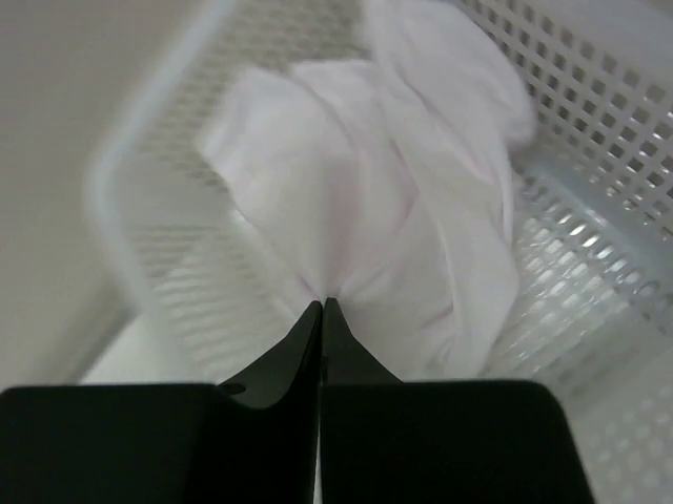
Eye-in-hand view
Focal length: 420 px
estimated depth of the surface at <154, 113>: 26.6cm
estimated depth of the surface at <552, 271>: 24.1cm
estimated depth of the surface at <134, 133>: 27.1cm
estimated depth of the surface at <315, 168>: 21.1cm
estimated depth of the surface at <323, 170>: 21.0cm
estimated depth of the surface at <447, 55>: 21.4cm
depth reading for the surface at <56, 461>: 3.0cm
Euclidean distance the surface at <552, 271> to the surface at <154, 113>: 26.7cm
